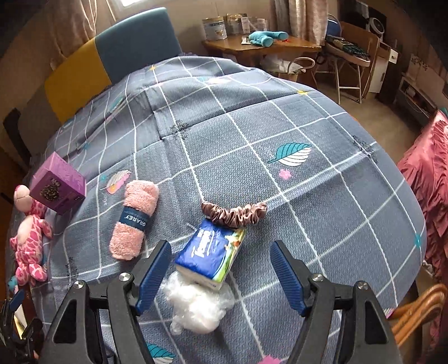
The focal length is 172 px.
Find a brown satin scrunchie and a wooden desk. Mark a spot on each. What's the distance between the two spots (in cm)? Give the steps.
Brown satin scrunchie: at (233, 214), depth ≈ 19.3 cm
Wooden desk: at (259, 50), depth ≈ 51.4 cm
Gap across the image ≈ 65.1 cm
Depth gap = 51.4 - 19.3 = 32.1 cm
Straight-line distance = √(gap across the image² + depth gap²) = √(65.1² + 32.1²) = 72.6 cm
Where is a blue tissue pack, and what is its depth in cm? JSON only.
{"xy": [212, 252], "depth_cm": 17.0}
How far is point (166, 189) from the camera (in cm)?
26.6
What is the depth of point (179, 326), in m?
0.137
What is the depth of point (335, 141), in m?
0.257
